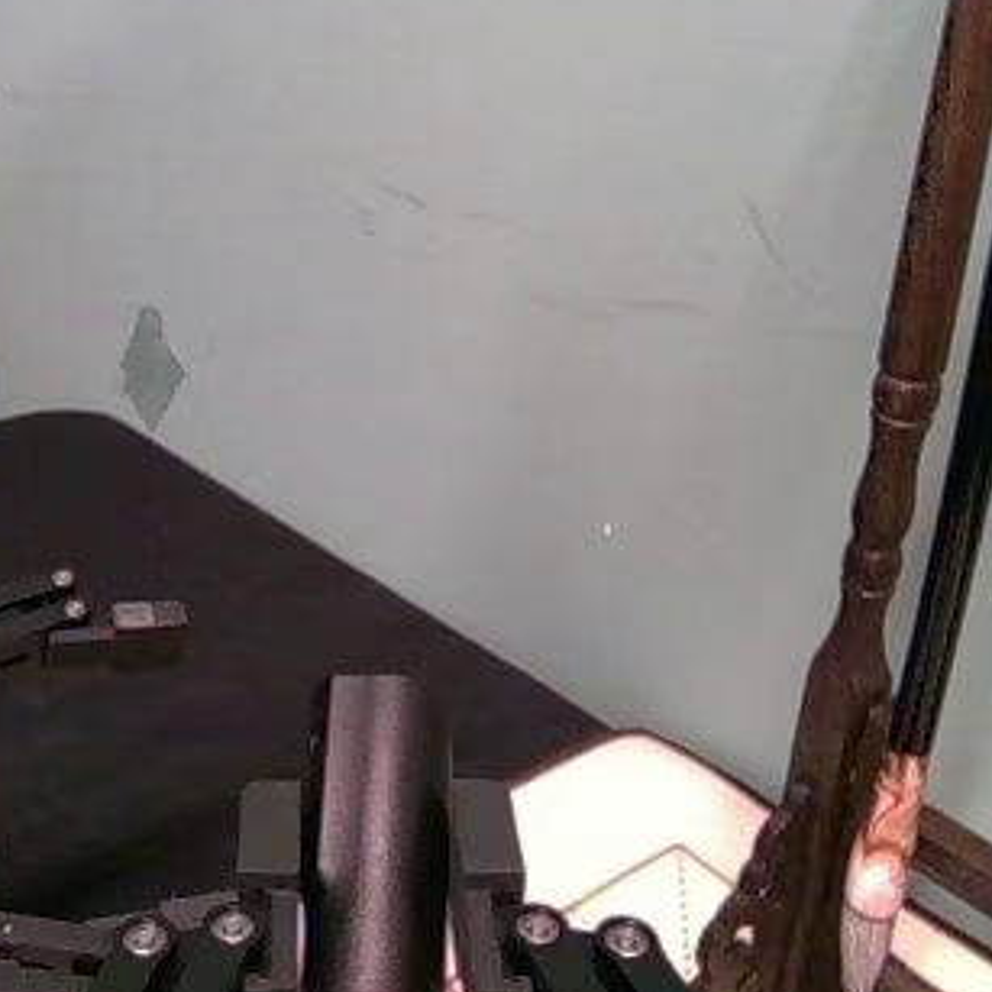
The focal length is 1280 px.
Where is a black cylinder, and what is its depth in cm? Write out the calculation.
Location: (376, 841)
Opposite edges: (304, 848), (446, 852)
Apparent span = sqrt((446 - 304)^2 + (852 - 848)^2) = 142 px
Physical span ≈ 1.8 cm
Depth = focal length * physical span / apparent span = 1280 * 1.8 / 142 = 16.2 cm
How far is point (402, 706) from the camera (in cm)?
16.6
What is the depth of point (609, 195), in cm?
43.9
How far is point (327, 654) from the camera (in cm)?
53.3
